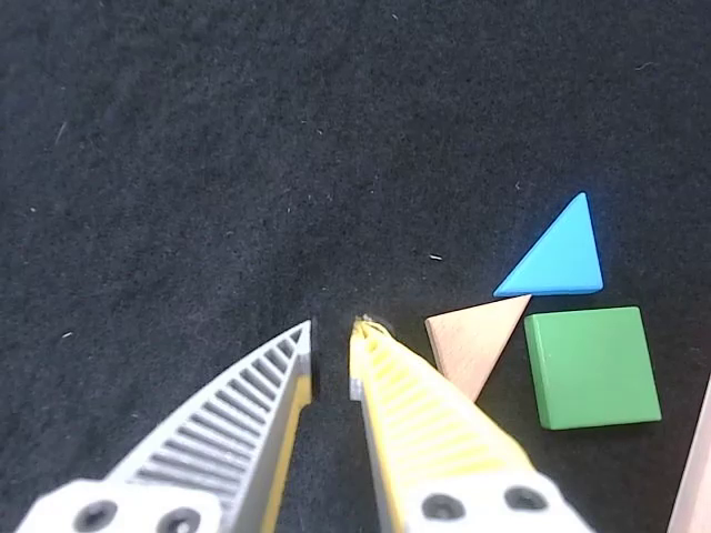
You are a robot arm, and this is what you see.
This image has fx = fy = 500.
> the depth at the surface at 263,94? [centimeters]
about 17.9 cm
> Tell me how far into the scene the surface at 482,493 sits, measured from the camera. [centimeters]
about 6.8 cm
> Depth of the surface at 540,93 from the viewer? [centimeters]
about 18.3 cm
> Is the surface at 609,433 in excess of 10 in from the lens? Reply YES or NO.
NO
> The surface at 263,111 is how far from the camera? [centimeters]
about 17.7 cm
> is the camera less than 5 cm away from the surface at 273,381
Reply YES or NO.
NO
